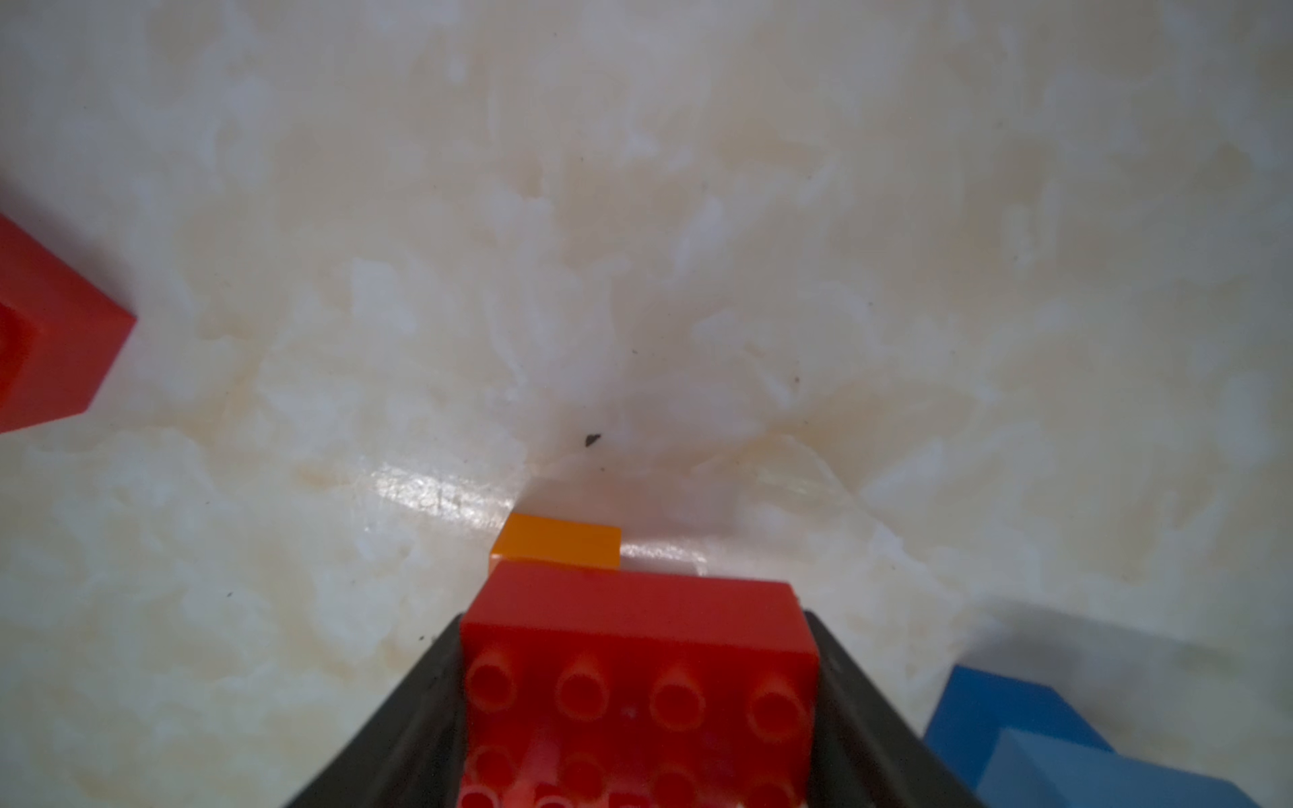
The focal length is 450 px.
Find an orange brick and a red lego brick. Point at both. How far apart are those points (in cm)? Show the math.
Orange brick: at (532, 540), depth ≈ 11.7 cm
Red lego brick: at (640, 683), depth ≈ 7.4 cm
Offset across the image ≈ 2.9 cm
Depth offset = 11.7 − 7.4 = 4.3 cm
Straight-line distance = √(offset across the image² + depth offset²) = √(2.9² + 4.3²) = 5.2 cm
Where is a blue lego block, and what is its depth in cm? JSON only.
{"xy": [985, 702], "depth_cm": 12.5}
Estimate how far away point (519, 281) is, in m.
0.12
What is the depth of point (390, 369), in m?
0.12
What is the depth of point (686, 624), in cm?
7.8
